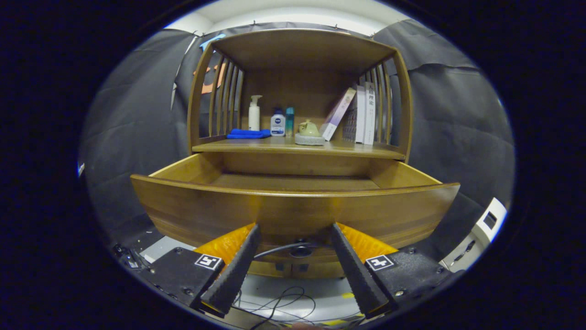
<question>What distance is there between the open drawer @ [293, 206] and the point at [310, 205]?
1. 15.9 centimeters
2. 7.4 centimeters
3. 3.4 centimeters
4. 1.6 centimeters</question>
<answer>4. 1.6 centimeters</answer>
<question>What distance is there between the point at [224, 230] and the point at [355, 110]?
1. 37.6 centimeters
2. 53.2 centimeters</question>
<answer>2. 53.2 centimeters</answer>
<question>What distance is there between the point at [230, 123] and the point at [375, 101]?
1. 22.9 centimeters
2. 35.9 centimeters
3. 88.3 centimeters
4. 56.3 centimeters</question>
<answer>4. 56.3 centimeters</answer>
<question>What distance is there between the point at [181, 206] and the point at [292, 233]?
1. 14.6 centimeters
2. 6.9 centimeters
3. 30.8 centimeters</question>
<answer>1. 14.6 centimeters</answer>
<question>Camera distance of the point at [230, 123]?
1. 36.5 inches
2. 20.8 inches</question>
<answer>2. 20.8 inches</answer>
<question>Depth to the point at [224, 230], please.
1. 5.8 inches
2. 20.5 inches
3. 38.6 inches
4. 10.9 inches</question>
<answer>1. 5.8 inches</answer>
